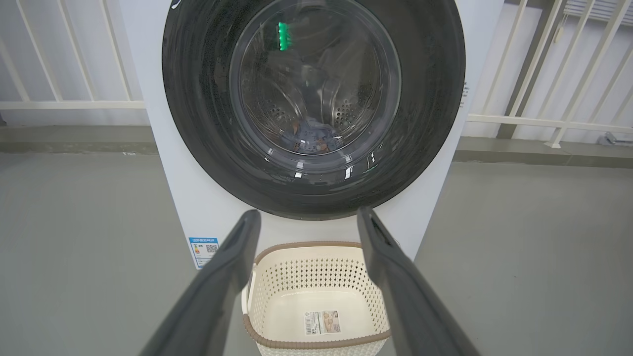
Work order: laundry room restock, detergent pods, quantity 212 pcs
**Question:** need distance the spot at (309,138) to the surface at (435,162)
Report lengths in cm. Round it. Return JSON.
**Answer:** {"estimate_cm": 25}

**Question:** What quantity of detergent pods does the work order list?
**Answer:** 212 pcs

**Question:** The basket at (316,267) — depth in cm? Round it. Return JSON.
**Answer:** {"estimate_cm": 56}

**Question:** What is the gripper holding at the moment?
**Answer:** Nothing

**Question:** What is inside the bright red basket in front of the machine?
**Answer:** The basket is cream-coloured with a brown rim, not red, and there is only a label or printed paper visible at its bottom.

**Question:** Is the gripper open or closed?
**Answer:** The gripper is open, with a gap between its two fingers.

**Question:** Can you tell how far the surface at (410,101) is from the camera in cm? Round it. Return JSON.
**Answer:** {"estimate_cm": 39}

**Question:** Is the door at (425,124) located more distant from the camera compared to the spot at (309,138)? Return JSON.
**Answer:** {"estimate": false}

